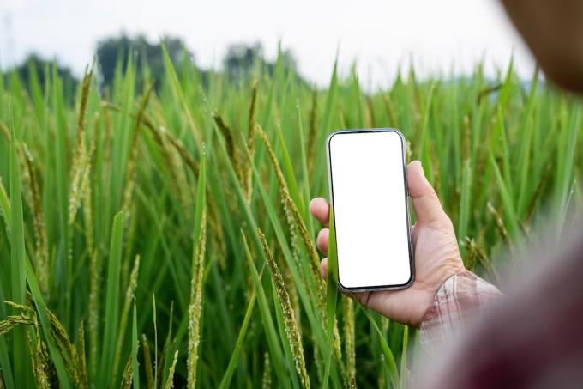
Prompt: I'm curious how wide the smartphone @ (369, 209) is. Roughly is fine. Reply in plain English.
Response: 73 mm

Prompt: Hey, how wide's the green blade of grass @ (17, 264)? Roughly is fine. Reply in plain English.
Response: I'd estimate 13 mm.

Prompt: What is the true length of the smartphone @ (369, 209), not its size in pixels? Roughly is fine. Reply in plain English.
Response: Roughly 159 mm at its longest.

